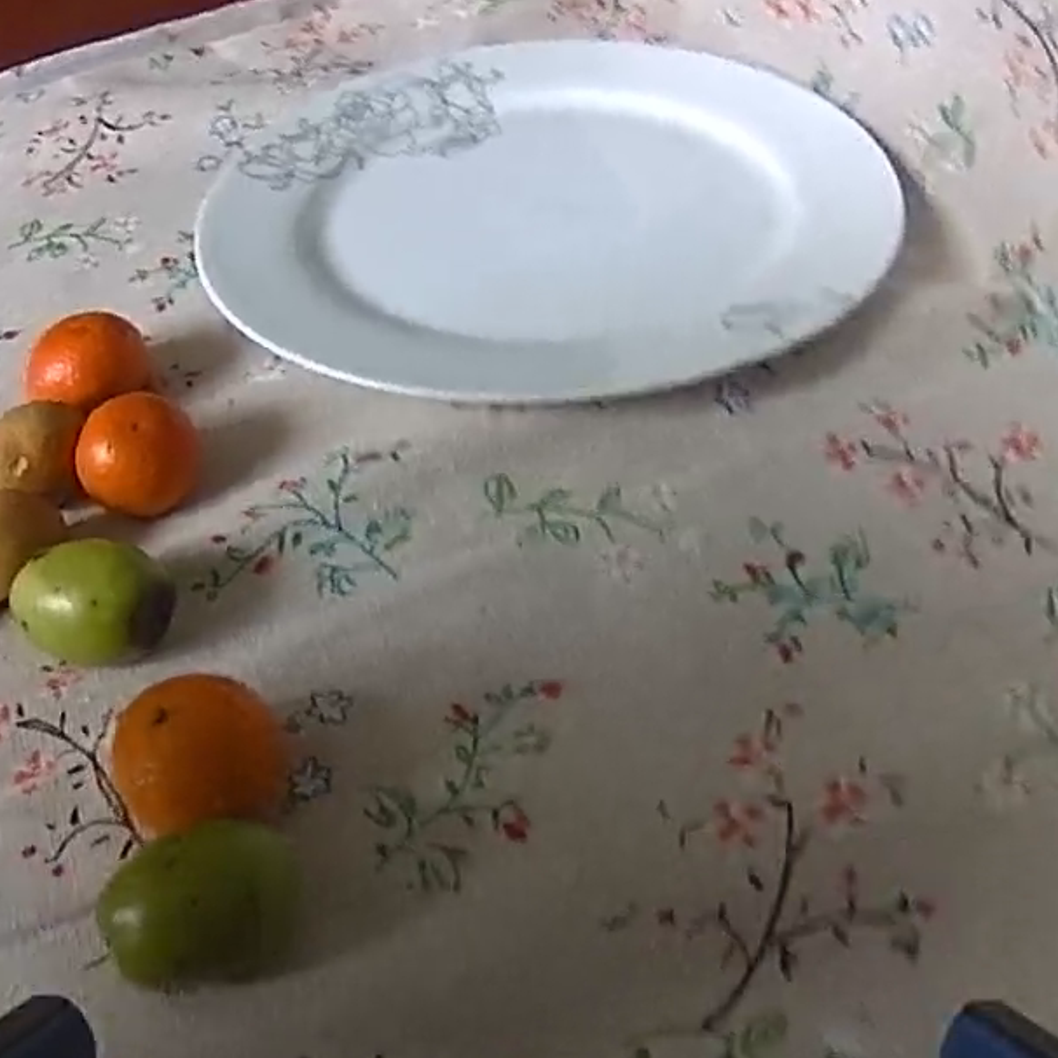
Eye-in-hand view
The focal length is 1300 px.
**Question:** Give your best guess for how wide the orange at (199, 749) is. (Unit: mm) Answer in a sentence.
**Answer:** Edge to edge, the orange at (199, 749) spans 35 millimetres.

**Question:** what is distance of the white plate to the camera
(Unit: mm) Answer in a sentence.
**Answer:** Seen from the camera, the white plate lies at a depth of 370 millimetres.

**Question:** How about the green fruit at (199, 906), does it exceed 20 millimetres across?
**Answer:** Yes

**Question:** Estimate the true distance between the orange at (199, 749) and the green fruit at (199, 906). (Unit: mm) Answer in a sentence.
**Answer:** As the crow flies, the orange at (199, 749) to the green fruit at (199, 906) is 31 millimetres.

